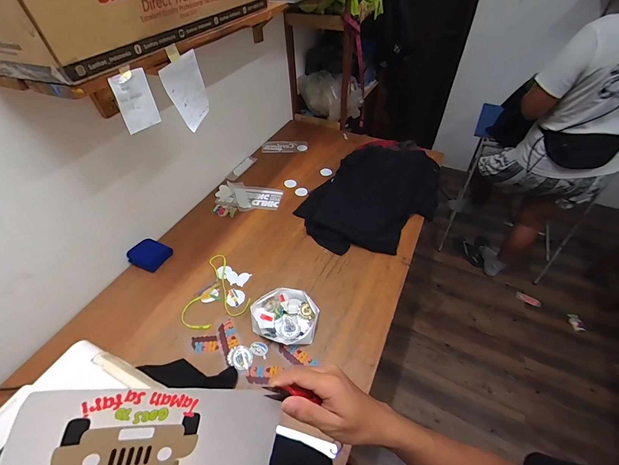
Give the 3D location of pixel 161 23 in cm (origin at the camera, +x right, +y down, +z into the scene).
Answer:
(-29.6, -42.0, 59.0)

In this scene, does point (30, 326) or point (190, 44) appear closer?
point (190, 44)

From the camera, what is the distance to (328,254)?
1.082m

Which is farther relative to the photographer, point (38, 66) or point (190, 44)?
point (190, 44)

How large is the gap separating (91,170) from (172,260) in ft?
1.246

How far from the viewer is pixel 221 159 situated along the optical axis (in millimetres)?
1410

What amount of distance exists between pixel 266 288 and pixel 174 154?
65.5 cm

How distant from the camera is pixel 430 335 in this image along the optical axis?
168.7 cm

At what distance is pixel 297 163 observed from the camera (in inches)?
59.58

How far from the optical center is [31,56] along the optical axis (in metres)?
0.472

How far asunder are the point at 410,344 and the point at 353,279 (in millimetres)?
882

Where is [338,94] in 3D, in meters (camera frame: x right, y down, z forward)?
(0.154, -0.732, 1.560)

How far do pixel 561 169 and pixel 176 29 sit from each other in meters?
1.589

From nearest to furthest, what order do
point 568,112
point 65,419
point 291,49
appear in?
1. point 65,419
2. point 568,112
3. point 291,49

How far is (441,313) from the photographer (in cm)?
177.8

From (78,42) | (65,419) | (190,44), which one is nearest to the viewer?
(65,419)

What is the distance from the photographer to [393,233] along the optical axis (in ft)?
3.687

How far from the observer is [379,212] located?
1.135 metres

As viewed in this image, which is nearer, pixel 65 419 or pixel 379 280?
pixel 65 419

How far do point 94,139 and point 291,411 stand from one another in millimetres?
985

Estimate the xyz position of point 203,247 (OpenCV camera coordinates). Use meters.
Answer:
(-0.400, 0.055, 1.114)

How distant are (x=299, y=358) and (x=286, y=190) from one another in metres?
0.744

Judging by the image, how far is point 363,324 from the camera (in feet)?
2.949
